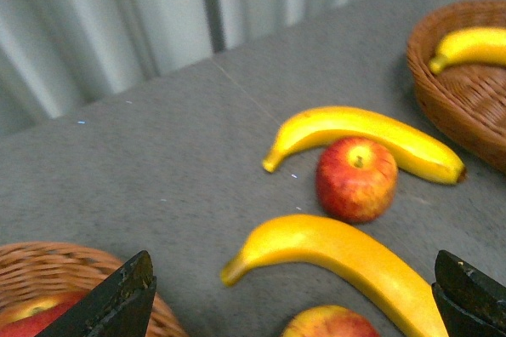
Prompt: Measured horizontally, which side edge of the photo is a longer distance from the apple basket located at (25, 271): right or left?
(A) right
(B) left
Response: A

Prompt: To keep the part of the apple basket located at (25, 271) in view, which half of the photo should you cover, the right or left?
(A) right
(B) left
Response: A

